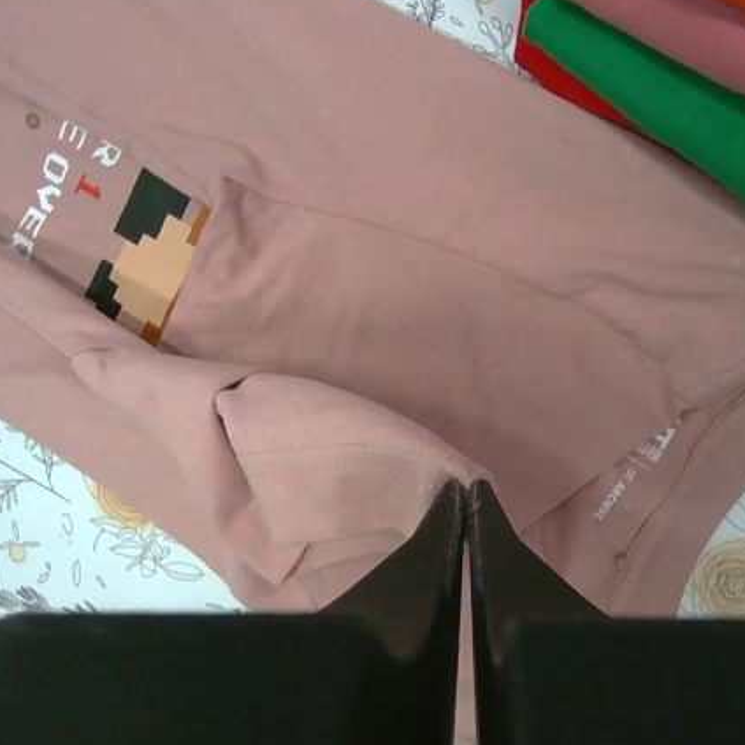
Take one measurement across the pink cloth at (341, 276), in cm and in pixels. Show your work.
Real size ≈ 24.2 cm
Edge pixels: (198, 552), (462, 47)
Apparent size = √((462 - 198)² + (552 - 47)²) = 570 px
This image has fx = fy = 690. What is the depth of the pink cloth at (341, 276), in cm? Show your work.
Depth = focal length × real size / apparent size = 690 × 24.2 / 570 = 29.3 cm
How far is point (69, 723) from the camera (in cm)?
3.1
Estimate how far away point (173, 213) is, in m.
0.314
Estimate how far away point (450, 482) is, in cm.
14.7
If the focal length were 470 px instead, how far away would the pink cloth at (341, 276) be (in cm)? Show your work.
Depth = focal length × real size / apparent size = 470 × 24.2 / 570 = 20.0 cm
